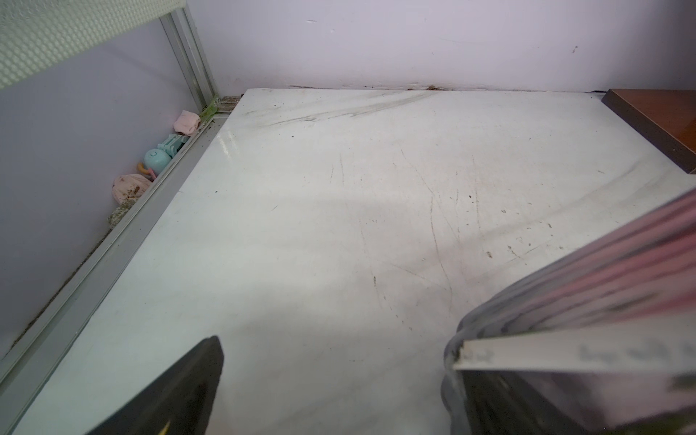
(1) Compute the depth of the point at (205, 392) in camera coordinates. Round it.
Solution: About 8 cm from the camera.
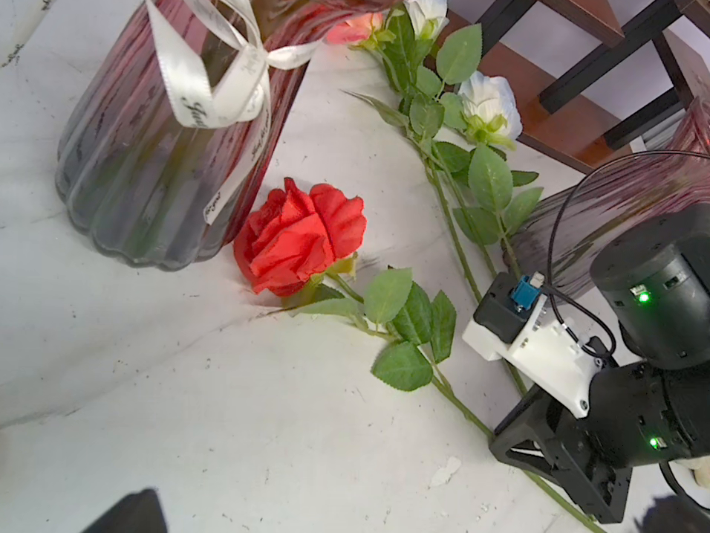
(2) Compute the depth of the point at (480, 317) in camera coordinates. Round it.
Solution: About 33 cm from the camera.
